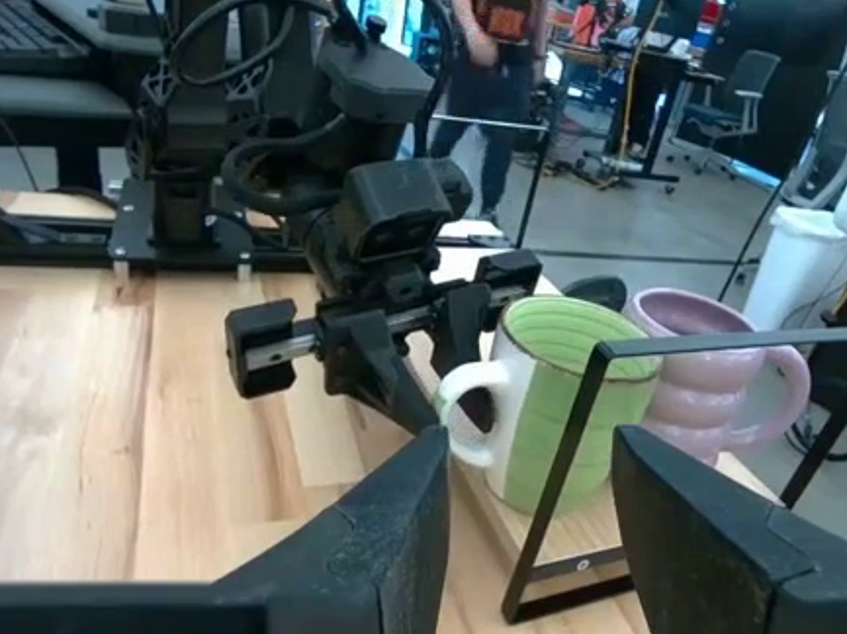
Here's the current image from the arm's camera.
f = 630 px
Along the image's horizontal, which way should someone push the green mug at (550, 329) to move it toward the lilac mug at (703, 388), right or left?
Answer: right
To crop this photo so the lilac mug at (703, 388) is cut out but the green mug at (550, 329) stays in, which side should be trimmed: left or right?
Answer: right
